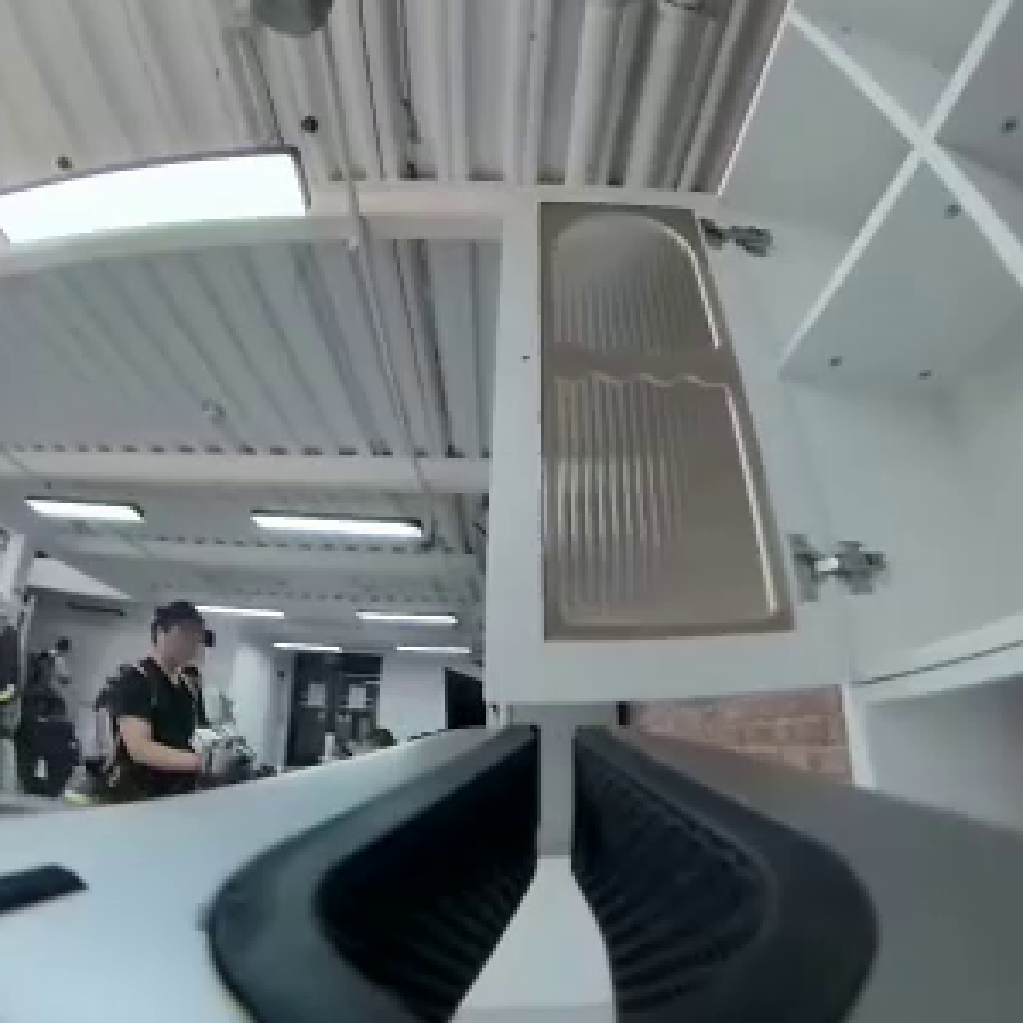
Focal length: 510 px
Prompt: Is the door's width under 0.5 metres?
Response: Yes.

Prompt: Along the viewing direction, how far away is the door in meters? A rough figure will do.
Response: 0.46

